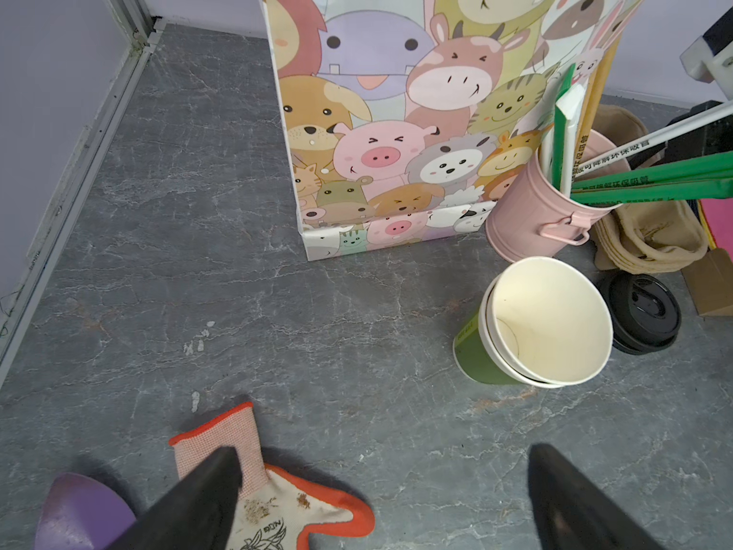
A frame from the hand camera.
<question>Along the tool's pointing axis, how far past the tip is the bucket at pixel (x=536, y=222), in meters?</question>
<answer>0.25m.</answer>
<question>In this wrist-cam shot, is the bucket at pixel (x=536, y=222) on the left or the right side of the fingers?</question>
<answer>Right.</answer>
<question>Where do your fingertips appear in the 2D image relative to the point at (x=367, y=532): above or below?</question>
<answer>Above.</answer>
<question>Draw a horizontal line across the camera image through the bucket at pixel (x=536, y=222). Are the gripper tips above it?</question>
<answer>No.</answer>
